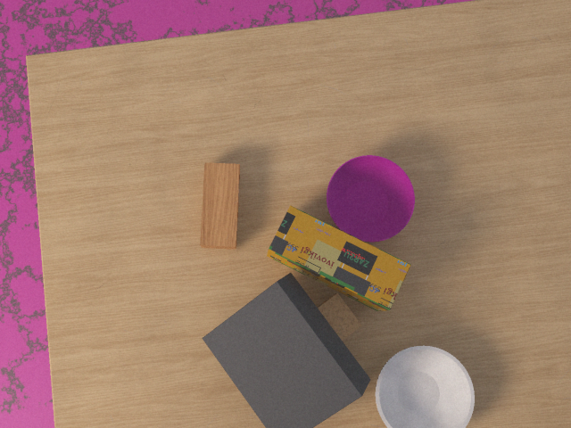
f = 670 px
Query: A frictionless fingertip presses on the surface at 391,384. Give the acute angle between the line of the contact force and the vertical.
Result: 32 deg.
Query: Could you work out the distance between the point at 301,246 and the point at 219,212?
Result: 10.5 cm.
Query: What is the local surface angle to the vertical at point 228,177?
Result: 90 deg.
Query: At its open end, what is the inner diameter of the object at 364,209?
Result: 9.4 cm.
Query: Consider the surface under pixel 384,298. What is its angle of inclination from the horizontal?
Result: 0 deg.
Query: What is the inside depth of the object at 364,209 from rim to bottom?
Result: 3.3 cm.
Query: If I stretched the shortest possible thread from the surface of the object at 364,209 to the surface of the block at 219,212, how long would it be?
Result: 9.7 cm.
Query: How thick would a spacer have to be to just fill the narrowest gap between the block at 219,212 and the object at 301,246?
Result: 3.5 cm.
